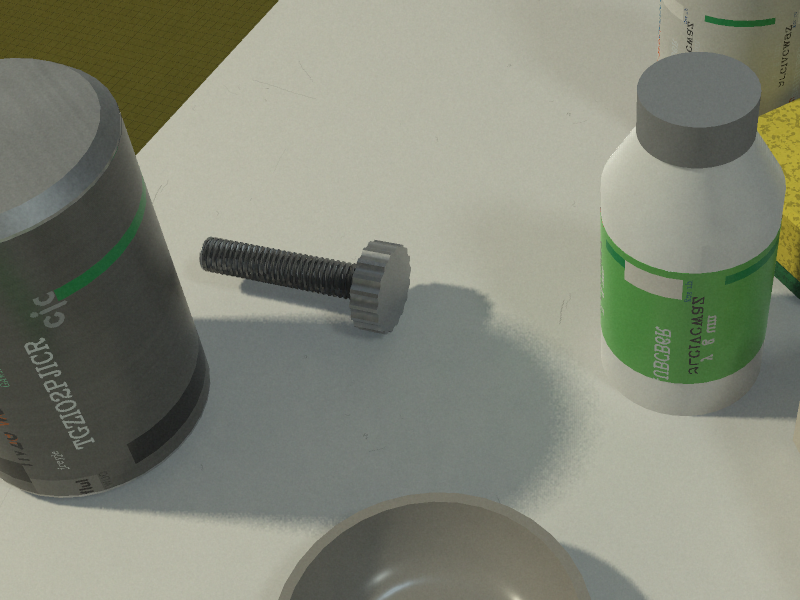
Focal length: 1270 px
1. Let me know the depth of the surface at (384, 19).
0.526 m
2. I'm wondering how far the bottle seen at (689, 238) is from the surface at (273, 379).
0.144 m
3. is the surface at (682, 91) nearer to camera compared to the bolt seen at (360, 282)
yes
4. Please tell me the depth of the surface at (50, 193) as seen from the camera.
0.303 m
